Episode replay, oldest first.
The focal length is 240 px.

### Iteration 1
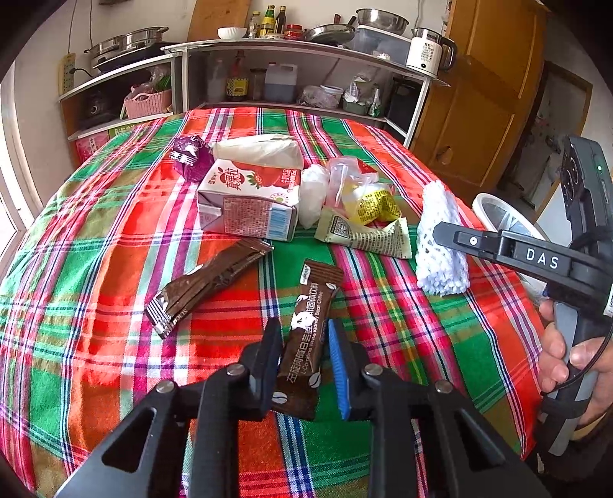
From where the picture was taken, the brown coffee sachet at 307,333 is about 4.4in away.

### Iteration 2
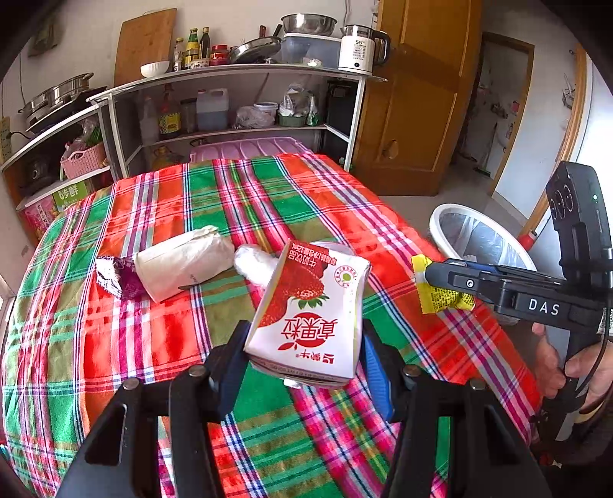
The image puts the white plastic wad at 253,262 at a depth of 7.6in.
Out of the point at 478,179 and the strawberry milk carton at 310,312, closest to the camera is the strawberry milk carton at 310,312.
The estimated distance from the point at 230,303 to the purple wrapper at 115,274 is 4.1in.
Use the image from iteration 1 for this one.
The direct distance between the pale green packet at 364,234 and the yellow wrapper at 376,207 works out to 1.5in.
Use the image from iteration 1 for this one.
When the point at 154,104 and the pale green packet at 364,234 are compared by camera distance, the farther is the point at 154,104.
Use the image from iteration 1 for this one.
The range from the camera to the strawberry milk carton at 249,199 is 5.8in.
